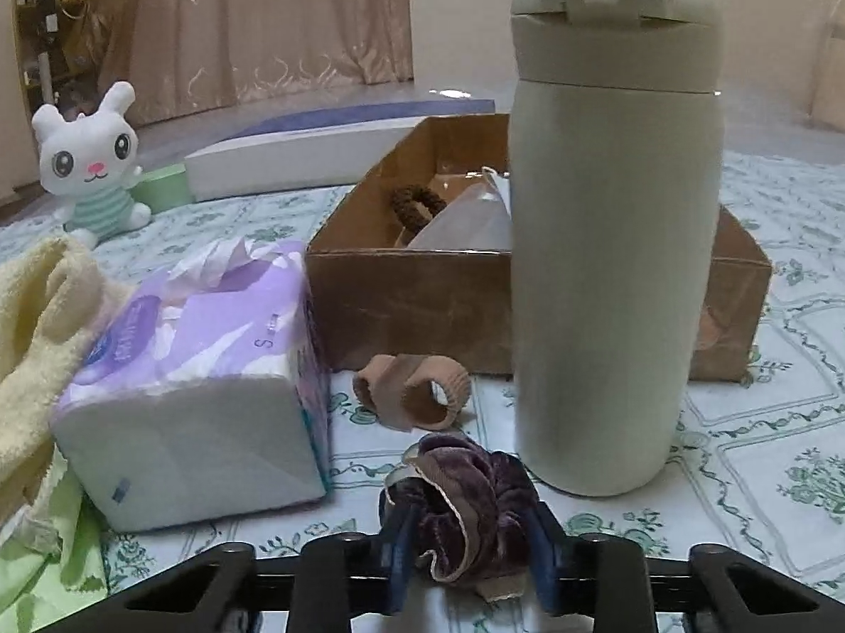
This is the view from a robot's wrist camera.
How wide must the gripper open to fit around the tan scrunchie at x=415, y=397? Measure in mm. 33 millimeters
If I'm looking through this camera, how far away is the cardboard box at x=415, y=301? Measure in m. 0.23 meters
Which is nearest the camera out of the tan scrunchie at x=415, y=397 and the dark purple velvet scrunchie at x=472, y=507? The dark purple velvet scrunchie
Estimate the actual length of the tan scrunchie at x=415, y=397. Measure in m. 0.05 meters
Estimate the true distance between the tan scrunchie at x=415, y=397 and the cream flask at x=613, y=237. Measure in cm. 11 centimeters
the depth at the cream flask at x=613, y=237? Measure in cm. 14 centimeters
